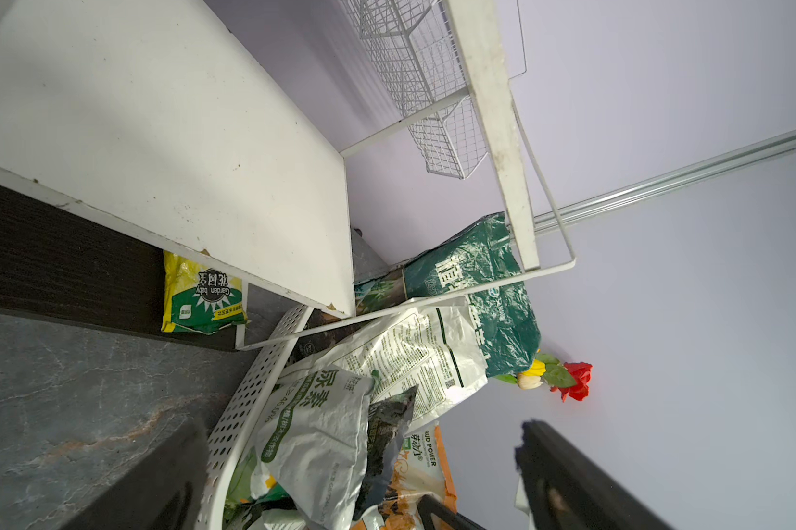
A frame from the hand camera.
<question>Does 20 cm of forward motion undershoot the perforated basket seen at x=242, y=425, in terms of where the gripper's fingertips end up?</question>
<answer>No.</answer>
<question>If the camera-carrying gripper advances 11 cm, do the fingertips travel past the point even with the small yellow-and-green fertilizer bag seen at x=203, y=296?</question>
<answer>No.</answer>
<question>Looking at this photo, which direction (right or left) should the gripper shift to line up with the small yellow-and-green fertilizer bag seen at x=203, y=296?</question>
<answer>Left.</answer>
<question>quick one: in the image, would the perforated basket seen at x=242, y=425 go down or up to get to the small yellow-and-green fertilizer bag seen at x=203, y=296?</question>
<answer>Up.</answer>
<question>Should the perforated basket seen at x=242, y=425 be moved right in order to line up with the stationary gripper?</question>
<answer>Yes.</answer>
